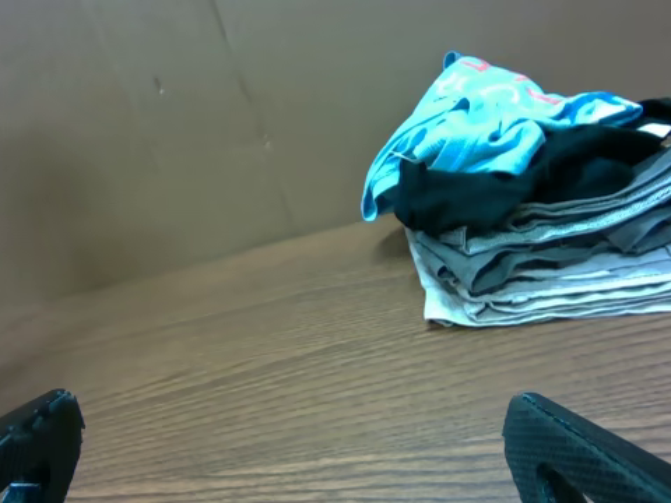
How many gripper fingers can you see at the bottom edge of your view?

Two gripper fingers are visible.

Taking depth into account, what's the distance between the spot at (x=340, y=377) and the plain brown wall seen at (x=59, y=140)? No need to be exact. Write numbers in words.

Forty-nine centimetres.

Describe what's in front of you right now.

I see a wood-grain surface with a pile of folded fabric on the right, mostly grey and bluish, with a black piece and a bright blue piece on top. Behind it is a plain brownish wall, and the dark fingers of my gripper show at the lower corners.

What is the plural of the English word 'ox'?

Oxen

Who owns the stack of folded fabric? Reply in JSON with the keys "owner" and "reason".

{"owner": null, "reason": "The photo can't show who the fabric belongs to."}

